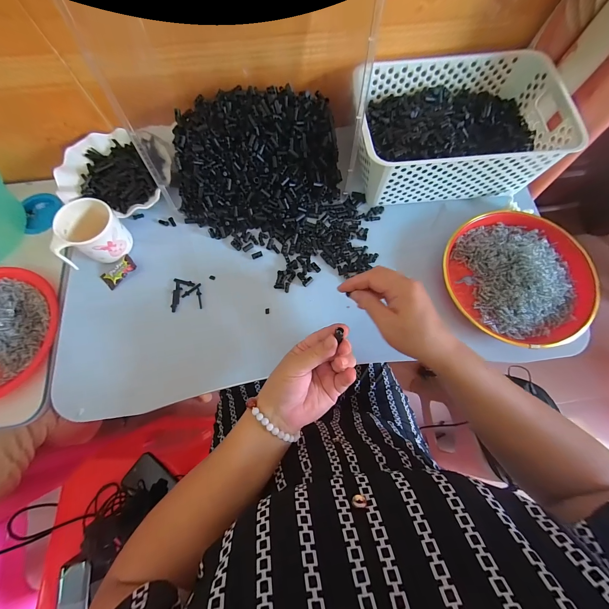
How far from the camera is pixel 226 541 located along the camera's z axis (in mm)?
213

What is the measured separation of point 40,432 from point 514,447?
0.897m

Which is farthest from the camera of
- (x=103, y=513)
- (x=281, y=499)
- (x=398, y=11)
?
(x=103, y=513)

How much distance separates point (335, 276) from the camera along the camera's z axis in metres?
0.441

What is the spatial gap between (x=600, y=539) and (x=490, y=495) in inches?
2.97

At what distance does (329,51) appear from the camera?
1.360 feet

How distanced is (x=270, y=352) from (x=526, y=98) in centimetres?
60.8

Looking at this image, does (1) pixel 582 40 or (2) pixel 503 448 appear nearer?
(2) pixel 503 448

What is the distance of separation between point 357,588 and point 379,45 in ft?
2.072

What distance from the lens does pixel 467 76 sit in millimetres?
453

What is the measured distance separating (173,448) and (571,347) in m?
1.071

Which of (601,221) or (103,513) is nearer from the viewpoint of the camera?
(103,513)

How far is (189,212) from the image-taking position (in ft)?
1.491

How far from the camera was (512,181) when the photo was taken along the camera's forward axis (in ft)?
1.427

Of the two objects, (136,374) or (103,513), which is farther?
(103,513)

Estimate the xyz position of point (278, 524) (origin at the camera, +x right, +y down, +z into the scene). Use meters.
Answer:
(-0.020, 0.169, 0.206)

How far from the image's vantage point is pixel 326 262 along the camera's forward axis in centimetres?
44.7

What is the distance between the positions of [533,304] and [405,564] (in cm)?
39.0

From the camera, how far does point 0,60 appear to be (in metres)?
0.387

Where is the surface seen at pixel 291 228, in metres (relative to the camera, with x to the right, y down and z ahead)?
(-0.023, -0.129, 0.458)

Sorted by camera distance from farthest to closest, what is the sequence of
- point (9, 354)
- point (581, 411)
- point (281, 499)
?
point (581, 411)
point (9, 354)
point (281, 499)

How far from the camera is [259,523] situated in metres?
0.210

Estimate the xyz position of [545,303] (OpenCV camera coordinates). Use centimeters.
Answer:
(35.9, -0.1, 40.0)
